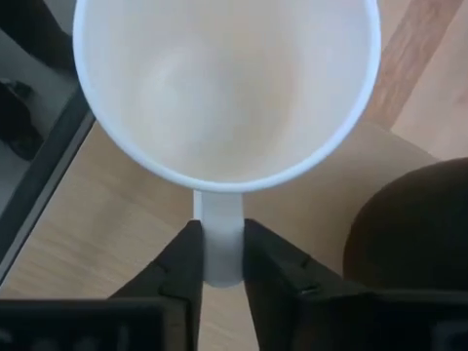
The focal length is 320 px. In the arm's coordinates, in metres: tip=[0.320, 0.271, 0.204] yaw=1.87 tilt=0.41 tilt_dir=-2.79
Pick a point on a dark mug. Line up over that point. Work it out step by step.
Dark mug: at (420, 239)
Where the gripper would land: (218, 230)
Gap right in the image ≈ 0.073 m
Gap up in the image ≈ -0.004 m
Image right, in the arm's axes = (cos(yaw), sin(yaw)) = (cos(1.87), sin(1.87)) = (-0.295, 0.956)
Image up, in the arm's axes = (-sin(yaw), cos(yaw)) = (-0.956, -0.295)
Move = gap right * image right + gap up * image up = 0.073 * (-0.295, 0.956) + (-0.004) * (-0.956, -0.295) = (-0.018, 0.071) m
Target = tip + move = (0.320, 0.271) + (-0.018, 0.071) = (0.302, 0.342) m
Distance to move = sqrt((-0.018)^2 + 0.071^2) = 0.073 m
Lined up already (within 0.02 m)? 0.073 >= 0.02, so no
